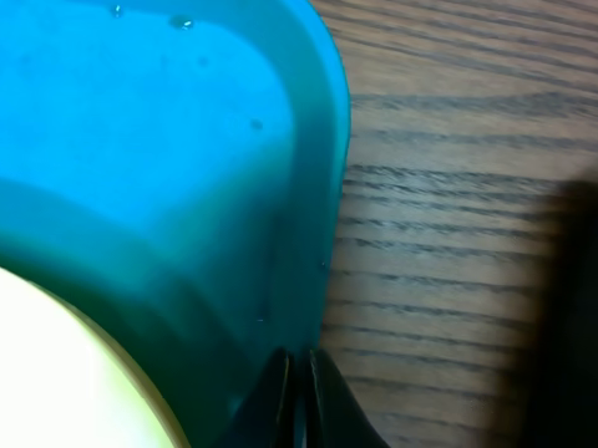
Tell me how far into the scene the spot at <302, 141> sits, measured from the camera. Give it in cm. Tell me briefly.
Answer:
Looks like 11.3 cm.
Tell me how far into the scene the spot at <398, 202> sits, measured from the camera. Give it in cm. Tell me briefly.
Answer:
Looks like 11.6 cm.
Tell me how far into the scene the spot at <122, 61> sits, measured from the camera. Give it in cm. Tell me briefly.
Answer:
Looks like 11.8 cm.
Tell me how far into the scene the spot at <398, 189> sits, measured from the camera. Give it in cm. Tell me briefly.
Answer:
Looks like 11.6 cm.
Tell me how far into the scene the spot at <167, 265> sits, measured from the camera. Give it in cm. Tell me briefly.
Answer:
Looks like 11.7 cm.
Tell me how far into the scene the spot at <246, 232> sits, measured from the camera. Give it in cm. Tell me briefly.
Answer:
Looks like 11.6 cm.
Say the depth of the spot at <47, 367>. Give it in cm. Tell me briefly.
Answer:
Its depth is about 11.1 cm.
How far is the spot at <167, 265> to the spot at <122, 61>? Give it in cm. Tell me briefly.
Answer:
Approximately 6.2 cm.
